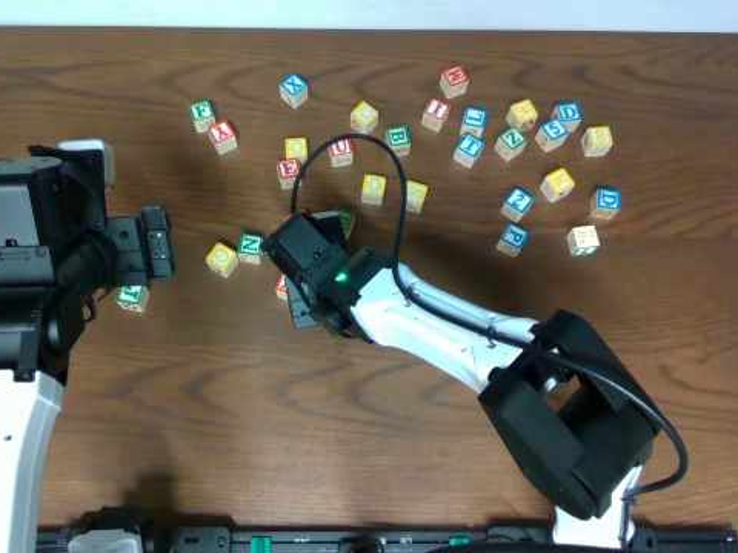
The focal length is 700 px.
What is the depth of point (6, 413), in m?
0.432
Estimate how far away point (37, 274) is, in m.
0.501
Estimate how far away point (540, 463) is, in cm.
47.9
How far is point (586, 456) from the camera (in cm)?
48.3
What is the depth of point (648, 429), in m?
0.495
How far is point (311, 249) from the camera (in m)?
0.703
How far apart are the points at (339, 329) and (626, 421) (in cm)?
26.3
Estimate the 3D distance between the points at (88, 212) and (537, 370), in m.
0.407
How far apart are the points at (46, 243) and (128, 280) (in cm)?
13.9
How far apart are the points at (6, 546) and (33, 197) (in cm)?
22.8
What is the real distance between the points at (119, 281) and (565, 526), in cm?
46.1
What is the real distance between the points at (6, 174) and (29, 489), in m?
0.212
